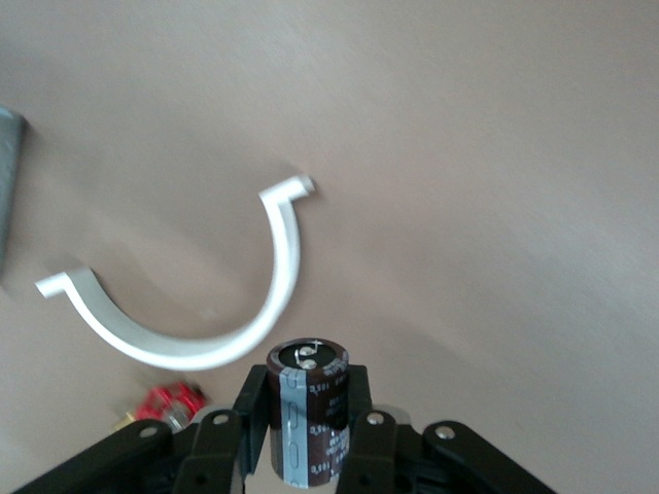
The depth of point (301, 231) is 25.7 centimeters.
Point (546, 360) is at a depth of 25.8 centimeters.
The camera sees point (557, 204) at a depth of 23.2 centimeters.
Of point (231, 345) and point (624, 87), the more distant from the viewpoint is point (231, 345).
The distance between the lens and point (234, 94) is 24.0 centimeters.
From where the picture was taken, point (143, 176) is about 26.1 centimeters away.
